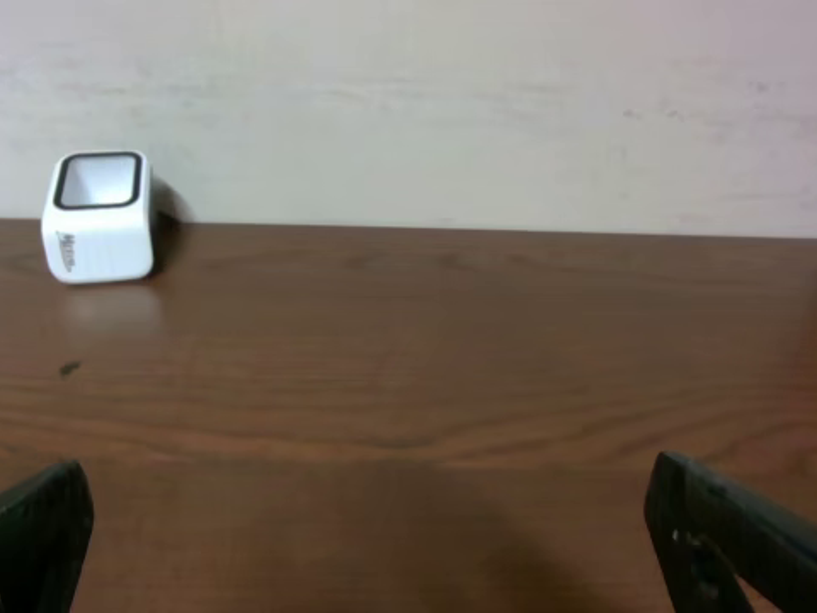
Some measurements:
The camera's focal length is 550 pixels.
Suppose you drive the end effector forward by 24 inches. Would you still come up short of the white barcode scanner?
No.
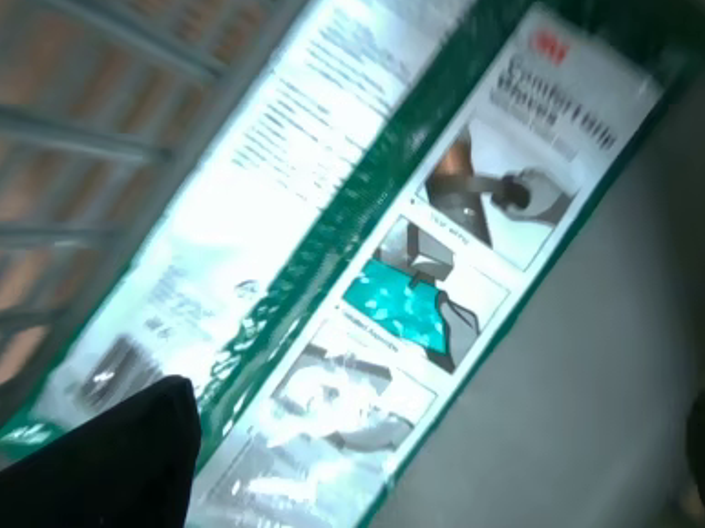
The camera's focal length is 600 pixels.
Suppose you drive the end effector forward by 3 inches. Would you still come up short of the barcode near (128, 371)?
Yes.
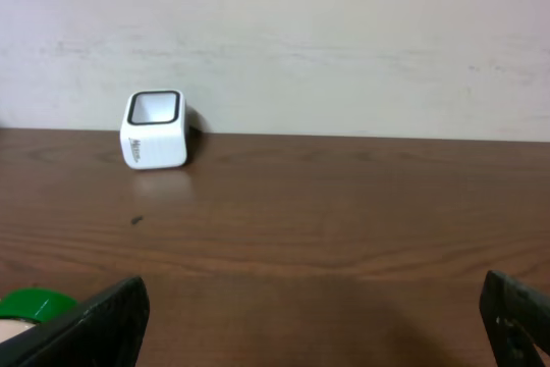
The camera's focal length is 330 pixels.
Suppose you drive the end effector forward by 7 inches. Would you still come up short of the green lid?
No.
